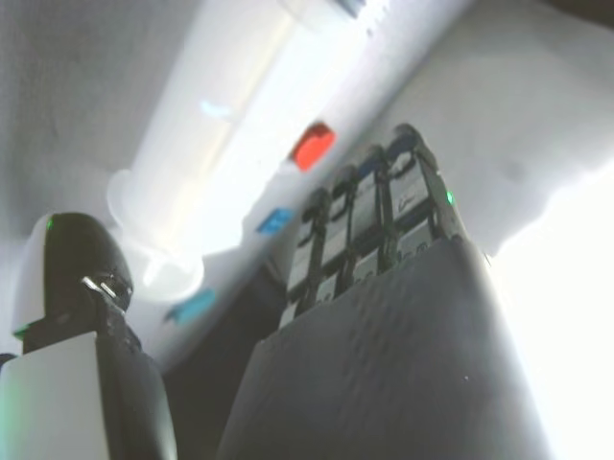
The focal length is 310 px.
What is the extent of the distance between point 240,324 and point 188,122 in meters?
0.597

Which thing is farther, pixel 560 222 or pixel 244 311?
pixel 244 311

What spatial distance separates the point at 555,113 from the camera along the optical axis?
1.361 ft

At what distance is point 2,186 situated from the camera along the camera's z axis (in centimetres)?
14.7

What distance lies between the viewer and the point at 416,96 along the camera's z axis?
0.450 metres

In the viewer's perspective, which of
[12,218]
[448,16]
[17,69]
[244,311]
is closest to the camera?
[17,69]

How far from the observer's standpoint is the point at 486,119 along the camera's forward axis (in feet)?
1.435

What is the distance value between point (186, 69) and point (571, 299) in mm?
583

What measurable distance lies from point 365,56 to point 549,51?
29.1cm

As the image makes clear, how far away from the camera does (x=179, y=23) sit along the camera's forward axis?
14.7 cm

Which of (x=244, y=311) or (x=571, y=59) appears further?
(x=244, y=311)

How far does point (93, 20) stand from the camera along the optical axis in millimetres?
124

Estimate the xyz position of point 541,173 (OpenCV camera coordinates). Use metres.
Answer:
(0.298, -0.099, 0.439)

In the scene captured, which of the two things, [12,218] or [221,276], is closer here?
[12,218]

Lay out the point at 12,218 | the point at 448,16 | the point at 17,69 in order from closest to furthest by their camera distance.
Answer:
the point at 17,69, the point at 12,218, the point at 448,16

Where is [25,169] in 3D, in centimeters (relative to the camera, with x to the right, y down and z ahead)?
(-14.7, -3.7, 15.0)

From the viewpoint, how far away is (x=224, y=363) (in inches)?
28.30

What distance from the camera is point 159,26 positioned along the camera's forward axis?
142 mm

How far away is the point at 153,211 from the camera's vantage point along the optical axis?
0.177 m

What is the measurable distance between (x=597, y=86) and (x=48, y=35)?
0.553m

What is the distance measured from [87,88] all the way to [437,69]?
42.8 centimetres

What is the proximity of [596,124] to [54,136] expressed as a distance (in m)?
0.554

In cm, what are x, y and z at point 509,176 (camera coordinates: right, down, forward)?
(26.0, -9.8, 45.3)
